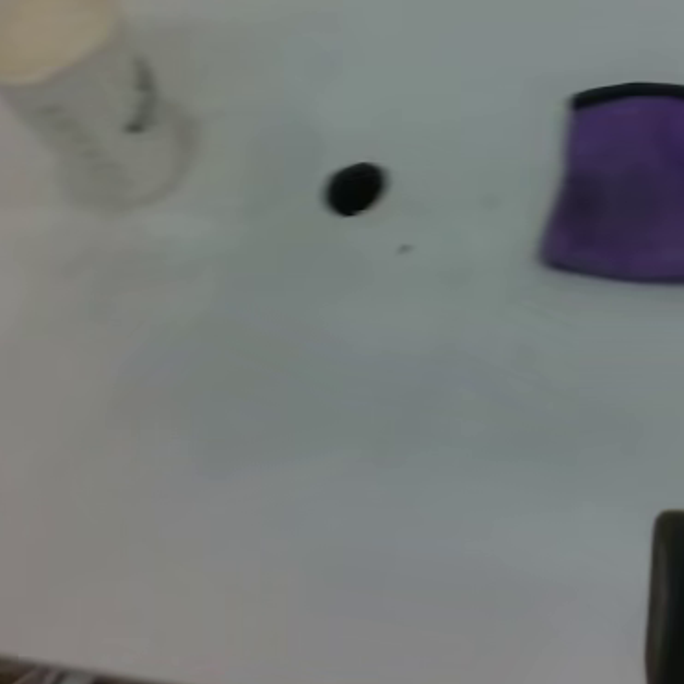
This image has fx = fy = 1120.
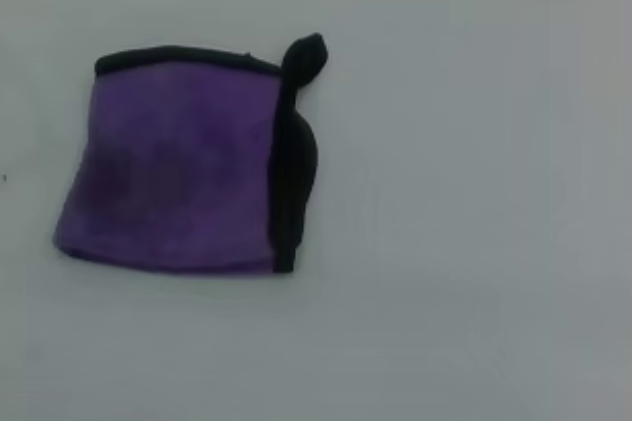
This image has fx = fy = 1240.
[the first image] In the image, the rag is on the right.
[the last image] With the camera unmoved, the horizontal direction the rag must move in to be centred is right.
